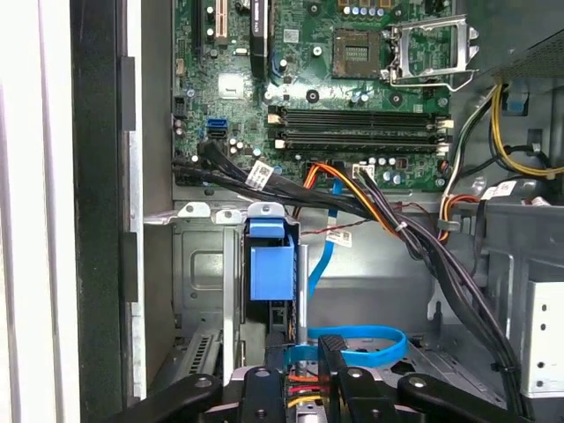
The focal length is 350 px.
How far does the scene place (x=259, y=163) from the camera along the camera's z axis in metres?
0.23

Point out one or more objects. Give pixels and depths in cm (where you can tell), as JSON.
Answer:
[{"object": "blue latch", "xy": [269, 265], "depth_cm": 17.1}, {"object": "looped blue data cable", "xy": [366, 342]}]

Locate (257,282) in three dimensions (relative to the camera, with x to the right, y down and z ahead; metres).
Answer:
(-0.011, 0.032, 0.171)

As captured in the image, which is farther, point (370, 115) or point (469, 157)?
point (469, 157)

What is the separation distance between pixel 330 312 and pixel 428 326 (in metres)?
0.10

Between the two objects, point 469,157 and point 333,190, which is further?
point 469,157

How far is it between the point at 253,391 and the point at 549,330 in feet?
0.55

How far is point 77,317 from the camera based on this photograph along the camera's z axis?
5.94 inches

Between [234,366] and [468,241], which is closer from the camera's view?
[234,366]

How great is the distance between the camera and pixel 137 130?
155 millimetres

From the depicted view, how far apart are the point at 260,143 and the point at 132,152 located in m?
0.16

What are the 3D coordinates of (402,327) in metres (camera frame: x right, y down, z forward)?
(0.120, 0.110, 0.344)

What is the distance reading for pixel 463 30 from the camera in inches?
11.47

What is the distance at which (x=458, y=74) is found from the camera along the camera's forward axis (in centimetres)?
29.9

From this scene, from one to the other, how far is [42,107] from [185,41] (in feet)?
0.47

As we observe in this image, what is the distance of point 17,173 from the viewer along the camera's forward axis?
12.40 inches

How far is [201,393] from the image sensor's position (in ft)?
0.32

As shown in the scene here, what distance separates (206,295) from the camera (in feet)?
1.06
